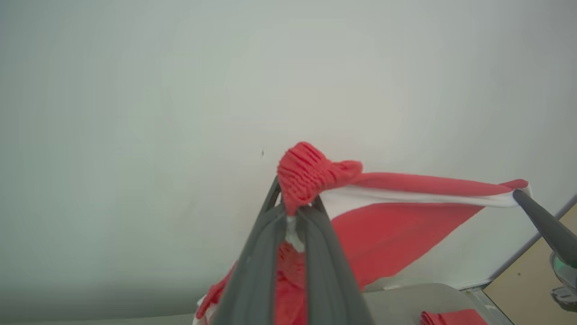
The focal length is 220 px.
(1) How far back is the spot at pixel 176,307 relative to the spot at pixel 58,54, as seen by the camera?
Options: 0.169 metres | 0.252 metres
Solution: 0.252 metres
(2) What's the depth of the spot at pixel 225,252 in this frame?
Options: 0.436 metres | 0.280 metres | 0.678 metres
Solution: 0.436 metres
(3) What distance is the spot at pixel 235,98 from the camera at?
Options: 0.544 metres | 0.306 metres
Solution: 0.306 metres
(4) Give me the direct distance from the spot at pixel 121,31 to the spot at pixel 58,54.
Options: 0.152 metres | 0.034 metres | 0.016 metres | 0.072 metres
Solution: 0.072 metres
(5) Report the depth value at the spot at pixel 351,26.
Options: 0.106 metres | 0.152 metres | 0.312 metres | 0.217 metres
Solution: 0.312 metres
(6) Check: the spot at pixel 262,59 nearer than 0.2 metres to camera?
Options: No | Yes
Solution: No
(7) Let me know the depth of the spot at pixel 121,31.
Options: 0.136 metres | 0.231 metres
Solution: 0.231 metres
